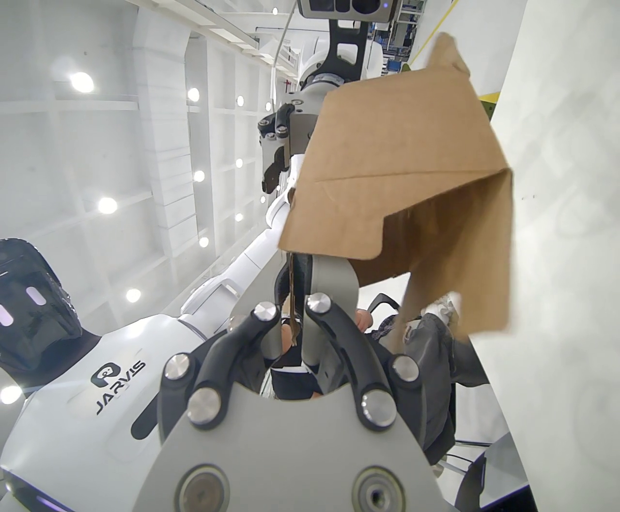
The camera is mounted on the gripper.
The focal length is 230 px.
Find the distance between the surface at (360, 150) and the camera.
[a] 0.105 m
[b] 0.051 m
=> [a]
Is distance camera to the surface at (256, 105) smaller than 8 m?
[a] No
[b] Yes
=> [b]
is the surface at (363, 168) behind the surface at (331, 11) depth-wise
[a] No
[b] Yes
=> [a]
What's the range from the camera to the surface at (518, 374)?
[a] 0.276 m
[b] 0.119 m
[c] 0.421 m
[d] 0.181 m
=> [a]
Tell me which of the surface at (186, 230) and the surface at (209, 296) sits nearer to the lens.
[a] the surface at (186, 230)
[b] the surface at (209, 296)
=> [b]
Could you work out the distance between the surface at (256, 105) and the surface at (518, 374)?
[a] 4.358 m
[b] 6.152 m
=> [b]
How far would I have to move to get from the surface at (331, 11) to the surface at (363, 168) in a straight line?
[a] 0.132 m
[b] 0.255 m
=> [a]
